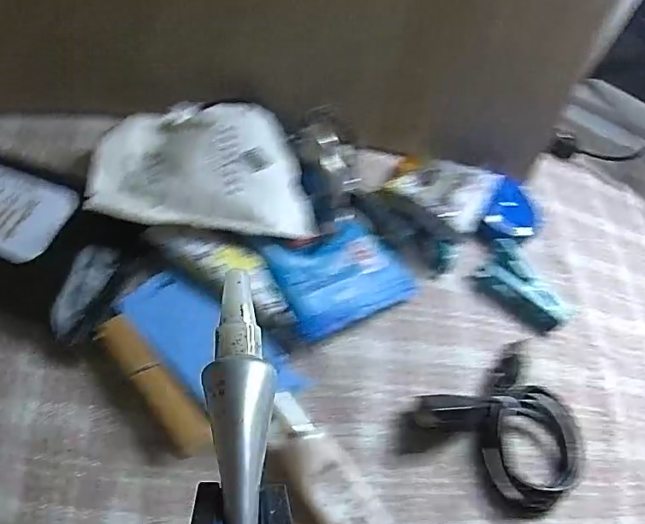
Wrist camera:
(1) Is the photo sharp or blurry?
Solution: It is blurry.
(2) the depth at the point at 280,395?
Solution: Roughly 20 centimeters
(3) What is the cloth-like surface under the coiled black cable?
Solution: The coiled cable is lying on a pale, checked cloth.
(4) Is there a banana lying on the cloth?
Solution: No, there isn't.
(5) Tell me the distance from the viewpoint to the silver tube seen at 240,432.
Solution: Roughly 11 centimeters
